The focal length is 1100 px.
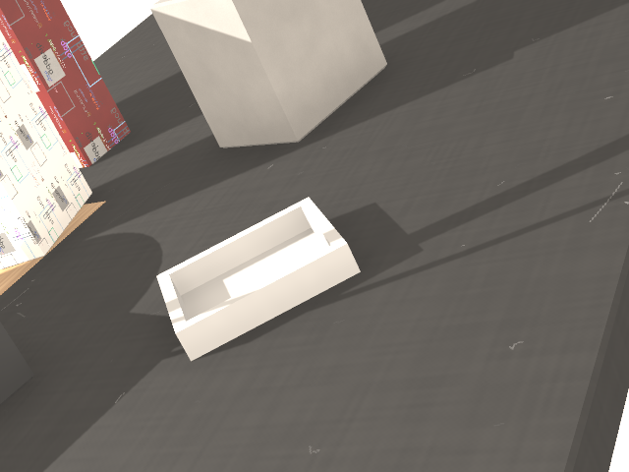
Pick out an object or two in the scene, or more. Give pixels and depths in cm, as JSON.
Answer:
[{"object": "tray", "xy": [250, 268], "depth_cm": 60.3}]

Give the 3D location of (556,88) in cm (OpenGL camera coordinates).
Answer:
(14.3, 8.7, -65.0)

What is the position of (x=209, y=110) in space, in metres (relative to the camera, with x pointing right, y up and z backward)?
(-0.075, 0.090, -0.794)

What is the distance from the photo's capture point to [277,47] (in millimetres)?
740

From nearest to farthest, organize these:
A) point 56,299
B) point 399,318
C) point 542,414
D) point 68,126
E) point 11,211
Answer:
point 542,414
point 399,318
point 56,299
point 11,211
point 68,126

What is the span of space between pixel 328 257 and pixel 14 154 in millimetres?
318

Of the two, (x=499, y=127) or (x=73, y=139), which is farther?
(x=73, y=139)

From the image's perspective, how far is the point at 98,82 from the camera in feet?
3.057

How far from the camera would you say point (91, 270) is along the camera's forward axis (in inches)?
27.91

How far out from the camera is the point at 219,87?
771mm

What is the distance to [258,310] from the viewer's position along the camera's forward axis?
54.6 centimetres

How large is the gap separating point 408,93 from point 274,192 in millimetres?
125

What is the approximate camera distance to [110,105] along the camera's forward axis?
940 millimetres

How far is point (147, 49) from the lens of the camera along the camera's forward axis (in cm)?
122.4

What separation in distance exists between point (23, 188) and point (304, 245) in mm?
261

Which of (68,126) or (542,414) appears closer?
(542,414)

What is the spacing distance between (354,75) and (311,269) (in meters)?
0.282

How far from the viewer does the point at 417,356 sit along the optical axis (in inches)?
18.31
